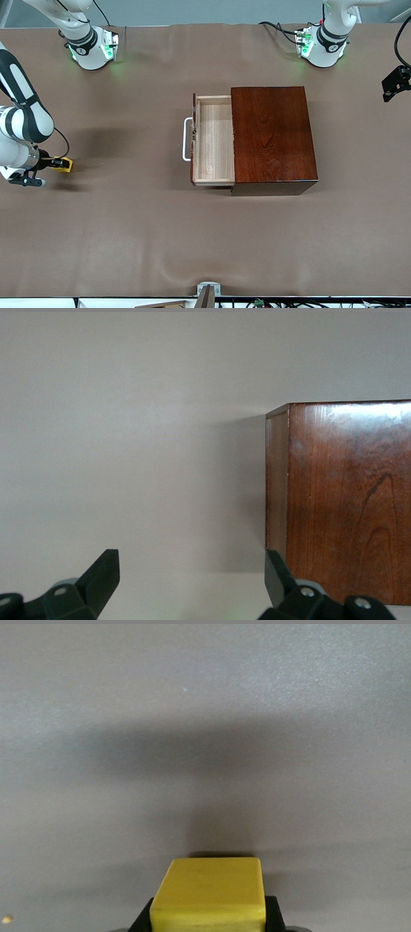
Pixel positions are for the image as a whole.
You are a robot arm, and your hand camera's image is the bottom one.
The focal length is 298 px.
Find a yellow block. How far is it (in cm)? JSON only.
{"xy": [207, 913], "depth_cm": 12.5}
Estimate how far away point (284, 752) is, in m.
0.16
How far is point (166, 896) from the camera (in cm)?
13.3
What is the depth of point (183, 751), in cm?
16.1
